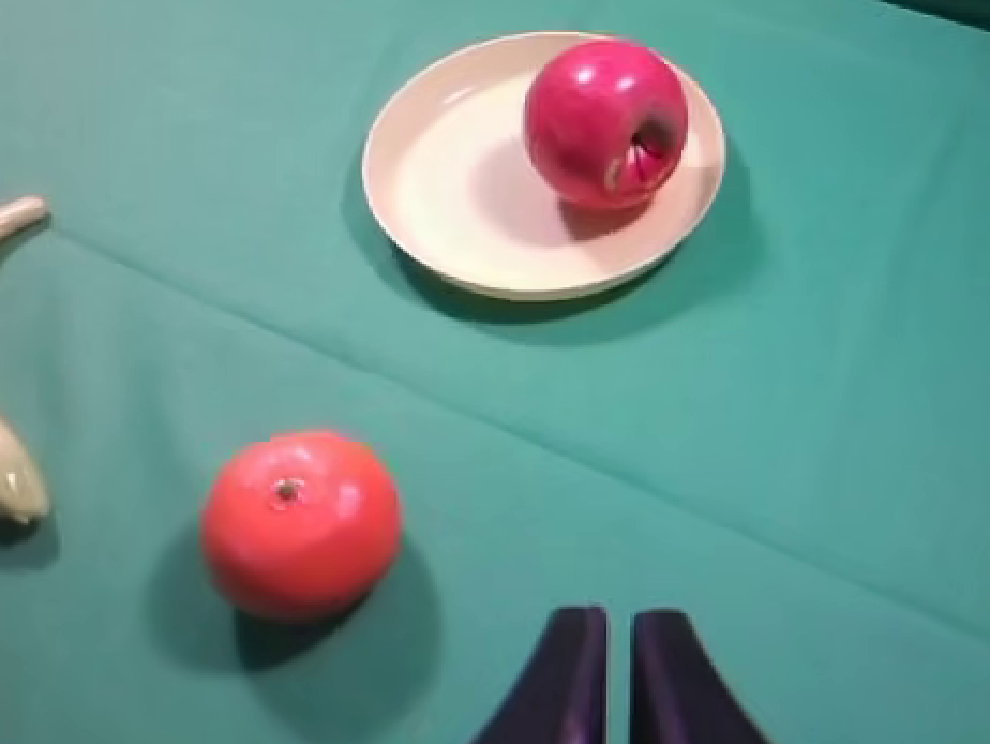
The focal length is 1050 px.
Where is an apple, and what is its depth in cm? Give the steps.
Location: (603, 123)
Edges: (606, 39), (606, 211)
Apparent span = 211 - 39 = 172 px
Actual span ≈ 7.8 cm
Distance = focal length * actual span / apparent span = 1050 * 7.8 / 172 = 47.6 cm
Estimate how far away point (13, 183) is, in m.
0.57
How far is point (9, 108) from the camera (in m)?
0.60
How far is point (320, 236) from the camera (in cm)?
54.3
